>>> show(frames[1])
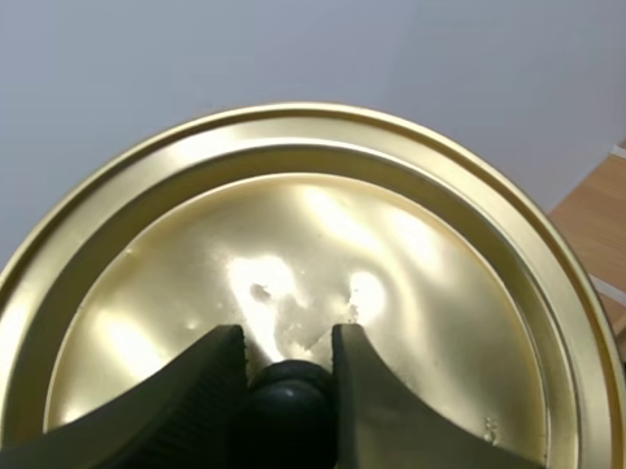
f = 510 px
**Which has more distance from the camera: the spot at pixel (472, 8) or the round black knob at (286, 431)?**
the spot at pixel (472, 8)

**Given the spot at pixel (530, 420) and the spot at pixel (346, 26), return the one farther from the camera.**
the spot at pixel (346, 26)

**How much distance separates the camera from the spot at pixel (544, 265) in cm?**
14.3 cm

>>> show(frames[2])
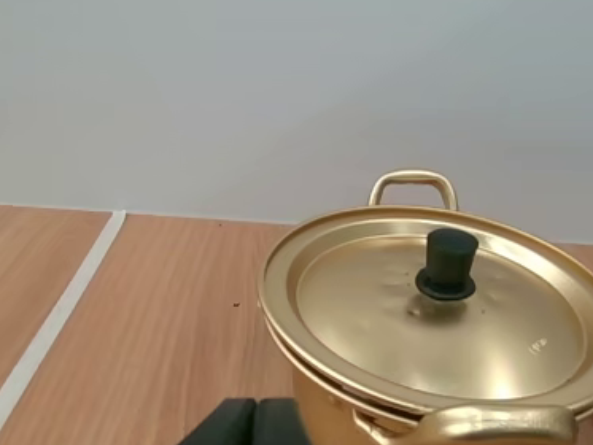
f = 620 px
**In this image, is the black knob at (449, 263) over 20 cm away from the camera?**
yep

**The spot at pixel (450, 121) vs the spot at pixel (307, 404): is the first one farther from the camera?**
yep

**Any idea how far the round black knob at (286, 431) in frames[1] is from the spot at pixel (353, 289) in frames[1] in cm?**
5.4 cm

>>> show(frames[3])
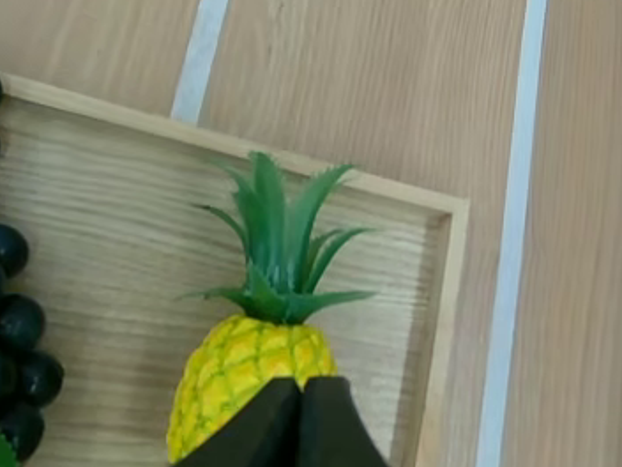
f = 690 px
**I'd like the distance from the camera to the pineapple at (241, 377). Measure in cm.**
23.2 cm

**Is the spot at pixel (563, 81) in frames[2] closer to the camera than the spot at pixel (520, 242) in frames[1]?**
nope

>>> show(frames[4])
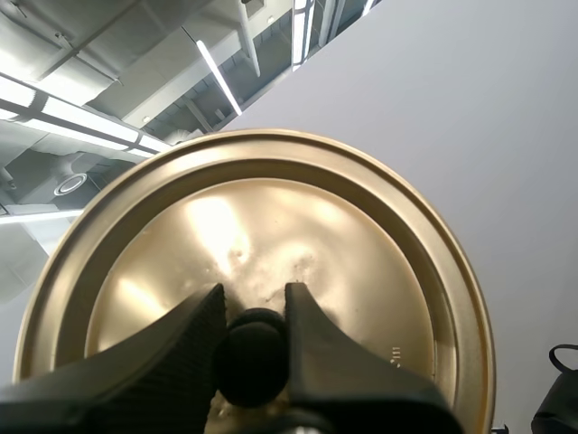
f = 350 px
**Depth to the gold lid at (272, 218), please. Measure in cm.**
15.7 cm

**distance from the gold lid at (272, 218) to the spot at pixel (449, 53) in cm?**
44.2 cm

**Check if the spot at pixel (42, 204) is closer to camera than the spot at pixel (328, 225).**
nope

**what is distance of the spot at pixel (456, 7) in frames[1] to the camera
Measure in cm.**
38.8 cm

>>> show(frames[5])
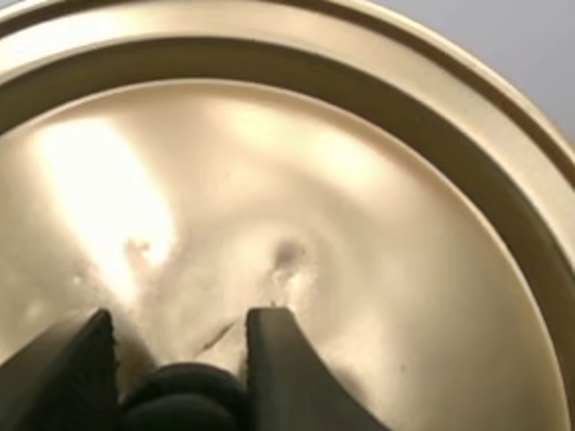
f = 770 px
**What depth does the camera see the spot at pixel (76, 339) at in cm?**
11.2 cm

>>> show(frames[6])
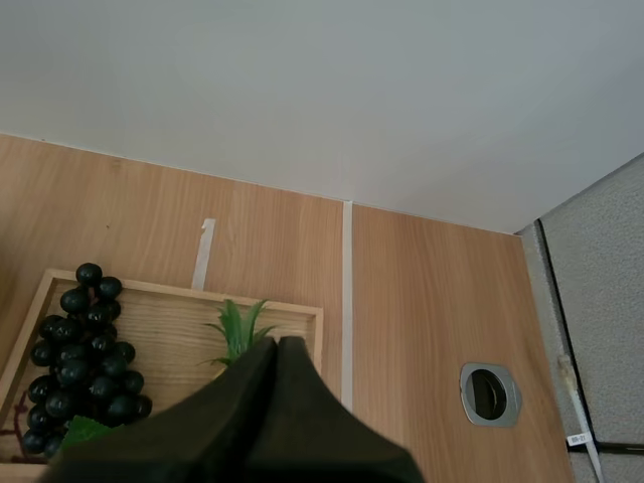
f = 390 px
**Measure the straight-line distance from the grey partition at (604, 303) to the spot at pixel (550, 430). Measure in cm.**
16.0 cm

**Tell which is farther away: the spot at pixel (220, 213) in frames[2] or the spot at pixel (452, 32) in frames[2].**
the spot at pixel (220, 213) in frames[2]

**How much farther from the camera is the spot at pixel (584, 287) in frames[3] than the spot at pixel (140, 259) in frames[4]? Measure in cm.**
18.2 cm

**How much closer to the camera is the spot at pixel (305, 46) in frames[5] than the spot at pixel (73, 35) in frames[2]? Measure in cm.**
28.6 cm

